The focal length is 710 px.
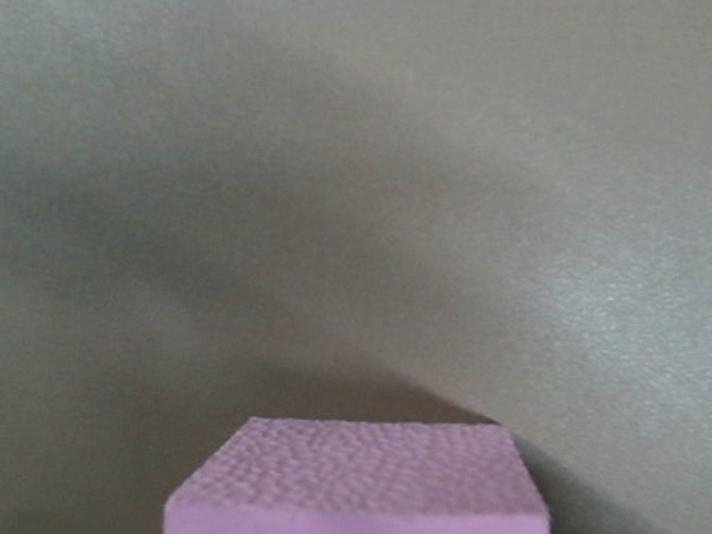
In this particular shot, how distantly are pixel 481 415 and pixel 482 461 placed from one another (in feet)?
0.112

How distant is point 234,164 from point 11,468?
3.49 inches

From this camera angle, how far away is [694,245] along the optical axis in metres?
0.152

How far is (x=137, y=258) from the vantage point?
16.3cm

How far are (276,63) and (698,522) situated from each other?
13.9 centimetres

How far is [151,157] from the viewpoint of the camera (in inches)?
6.37

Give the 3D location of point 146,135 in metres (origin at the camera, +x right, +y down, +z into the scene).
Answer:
(-0.046, -0.029, 0.162)

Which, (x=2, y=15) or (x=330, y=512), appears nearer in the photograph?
(x=330, y=512)

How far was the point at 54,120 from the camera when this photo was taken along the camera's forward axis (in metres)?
0.163

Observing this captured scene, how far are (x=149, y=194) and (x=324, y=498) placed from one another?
0.286ft

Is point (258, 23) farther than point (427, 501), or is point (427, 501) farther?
point (258, 23)

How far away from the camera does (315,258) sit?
15.9 cm

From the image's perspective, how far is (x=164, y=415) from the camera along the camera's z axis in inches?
6.44

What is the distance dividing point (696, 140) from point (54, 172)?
5.57 inches

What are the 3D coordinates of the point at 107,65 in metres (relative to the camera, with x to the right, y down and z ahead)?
(-0.055, -0.044, 0.162)

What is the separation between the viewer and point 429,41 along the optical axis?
15.5 centimetres

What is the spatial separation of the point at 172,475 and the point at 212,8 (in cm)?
10.5

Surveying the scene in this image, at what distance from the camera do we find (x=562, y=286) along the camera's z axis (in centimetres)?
15.5

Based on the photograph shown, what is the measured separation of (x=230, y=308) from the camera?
16.1 centimetres

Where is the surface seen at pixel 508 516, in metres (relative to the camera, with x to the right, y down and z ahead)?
(0.021, 0.035, 0.097)

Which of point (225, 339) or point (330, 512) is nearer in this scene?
point (330, 512)
